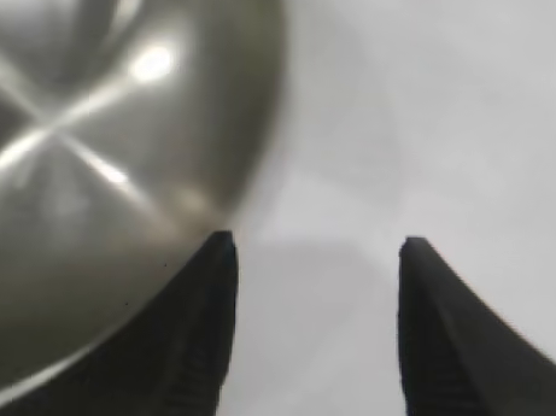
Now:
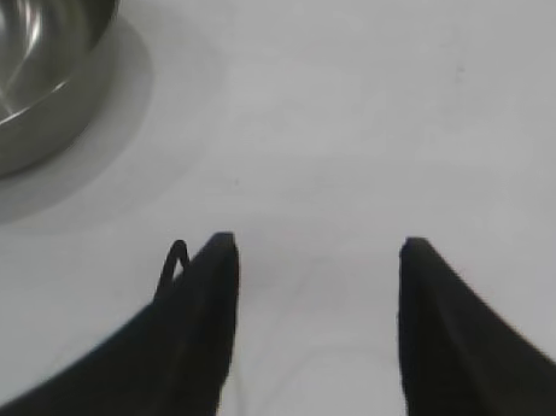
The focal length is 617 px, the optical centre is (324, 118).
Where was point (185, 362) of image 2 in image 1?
on the gripper
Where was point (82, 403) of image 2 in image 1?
on the gripper
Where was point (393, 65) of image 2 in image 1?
[512, 252]
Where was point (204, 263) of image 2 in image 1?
on the gripper
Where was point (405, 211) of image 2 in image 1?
out of view
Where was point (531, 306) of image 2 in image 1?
out of view
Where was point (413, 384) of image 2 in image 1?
on the gripper
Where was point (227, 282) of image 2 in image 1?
on the gripper
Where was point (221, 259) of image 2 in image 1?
on the gripper
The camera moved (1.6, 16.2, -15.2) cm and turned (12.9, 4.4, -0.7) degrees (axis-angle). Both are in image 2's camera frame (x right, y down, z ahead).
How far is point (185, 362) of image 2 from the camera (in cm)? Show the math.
In image 1: it moves with the camera, so can't triangulate
Depth ≈ 7.7 cm
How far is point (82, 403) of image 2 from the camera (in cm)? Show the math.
In image 1: it moves with the camera, so can't triangulate
Depth ≈ 6.6 cm
